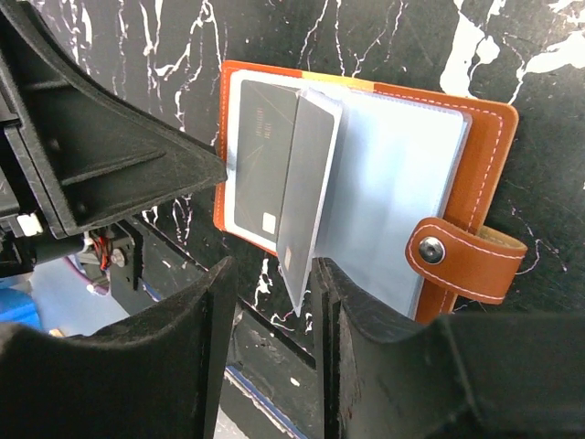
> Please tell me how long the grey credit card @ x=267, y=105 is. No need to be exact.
Approximately 0.08 m
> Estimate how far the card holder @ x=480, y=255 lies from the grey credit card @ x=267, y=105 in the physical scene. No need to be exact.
Approximately 0.12 m
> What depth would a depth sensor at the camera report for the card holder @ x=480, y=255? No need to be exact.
Approximately 0.11 m
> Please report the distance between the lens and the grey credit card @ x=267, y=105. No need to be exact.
Approximately 0.18 m
